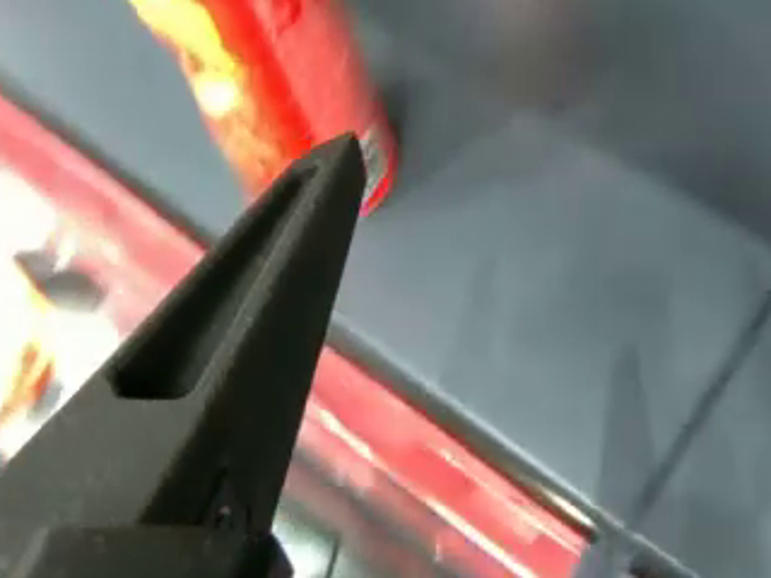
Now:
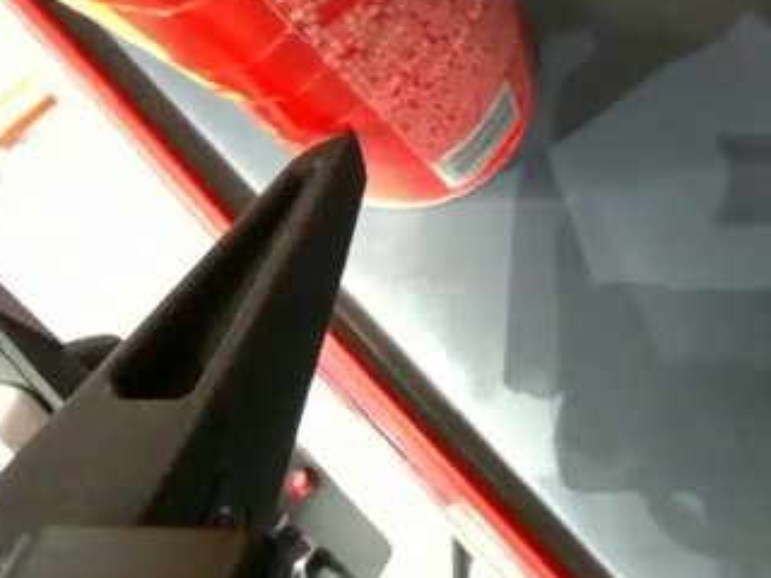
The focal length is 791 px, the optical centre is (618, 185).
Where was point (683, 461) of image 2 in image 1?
[517, 351]
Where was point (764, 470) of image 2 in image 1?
[573, 345]
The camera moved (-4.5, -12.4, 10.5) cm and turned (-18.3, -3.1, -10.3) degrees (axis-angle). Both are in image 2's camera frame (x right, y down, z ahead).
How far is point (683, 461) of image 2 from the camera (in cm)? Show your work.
Match in image 1: (517, 351)
Lens distortion: small
Corrected for the turn = (517, 351) rotated by (18.3, 3.1, 10.3) degrees = (556, 80)
Parallax in y = 80 - 461 = -381 px
Pixels from centre = 80 - 185 = -105 px
Depth = (focal length * move down - pixels from centre * move ahead) / parallax = (791 * (-12.4) - (-105) * 10.5) / (-381) = (-9808.4 - (-1102.5)) / (-381) = -8705.9 / (-381) = 22.9 cm
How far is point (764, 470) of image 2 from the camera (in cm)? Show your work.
Match in image 1: (573, 345)
Lens distortion: small
Corrected for the turn = (573, 345) rotated by (18.3, 3.1, 10.3) degrees = (611, 84)
Parallax in y = 84 - 470 = -386 px
Pixels from centre = 84 - 185 = -101 px
Depth = (focal length * move down - pixels from centre * move ahead) / parallax = (791 * (-12.4) - (-101) * 10.5) / (-386) = (-9808.4 - (-1060.5)) / (-386) = -8747.9 / (-386) = 22.7 cm
